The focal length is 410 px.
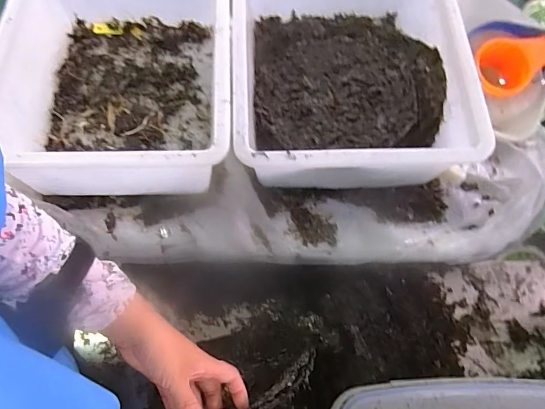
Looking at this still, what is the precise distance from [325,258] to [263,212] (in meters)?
0.10

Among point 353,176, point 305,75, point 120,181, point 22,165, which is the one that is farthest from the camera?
point 305,75

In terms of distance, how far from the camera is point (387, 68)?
57.7cm

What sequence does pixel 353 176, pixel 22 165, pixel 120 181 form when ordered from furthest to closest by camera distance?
pixel 353 176 > pixel 120 181 > pixel 22 165

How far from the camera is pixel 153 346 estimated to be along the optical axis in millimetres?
360

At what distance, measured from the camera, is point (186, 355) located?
38.6 cm

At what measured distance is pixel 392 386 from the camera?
48.2 cm

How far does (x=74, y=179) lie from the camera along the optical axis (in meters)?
0.47

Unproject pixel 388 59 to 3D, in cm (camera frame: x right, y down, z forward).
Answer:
(15.1, -18.9, 58.4)

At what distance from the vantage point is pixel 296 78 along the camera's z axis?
583 millimetres

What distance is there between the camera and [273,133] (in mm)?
539

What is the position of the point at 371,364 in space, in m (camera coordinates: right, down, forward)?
(0.146, 0.239, 0.606)

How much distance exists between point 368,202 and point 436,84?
16.8 centimetres

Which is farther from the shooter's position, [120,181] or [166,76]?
[166,76]

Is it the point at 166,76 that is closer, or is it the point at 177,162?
the point at 177,162

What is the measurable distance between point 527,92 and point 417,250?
278 millimetres

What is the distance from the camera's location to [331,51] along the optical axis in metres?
0.60

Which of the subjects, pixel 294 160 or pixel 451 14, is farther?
pixel 451 14

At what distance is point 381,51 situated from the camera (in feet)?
1.93

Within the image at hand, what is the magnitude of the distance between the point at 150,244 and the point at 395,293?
0.39 meters

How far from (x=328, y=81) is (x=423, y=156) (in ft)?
0.59

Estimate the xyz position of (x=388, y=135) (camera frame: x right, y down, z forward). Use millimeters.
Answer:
(140, -82, 529)

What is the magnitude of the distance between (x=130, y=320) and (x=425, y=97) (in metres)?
0.45
